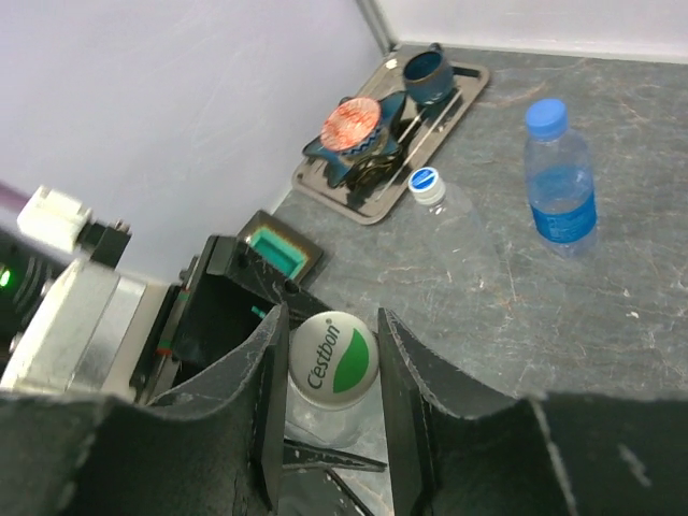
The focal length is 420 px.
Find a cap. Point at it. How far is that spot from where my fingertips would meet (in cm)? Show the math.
Where the fingertips would meet: at (336, 317), depth ≈ 14.9 cm
Cap: at (548, 115), depth ≈ 35.4 cm
Forward = object depth - fingertip depth = 35.4 - 14.9 = 20.5 cm
Right of the fingertips ≈ 17.8 cm
Down from the fingertips ≈ -14.2 cm
Straight-line distance = √(forward² + right² + down²) = √(20.5² + 17.8² + (-14.2)²) = 30.6 cm
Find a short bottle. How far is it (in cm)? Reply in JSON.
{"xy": [333, 348], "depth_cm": 14.3}
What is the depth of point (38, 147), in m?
0.595
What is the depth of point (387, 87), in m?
0.841
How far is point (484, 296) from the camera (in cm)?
54.2
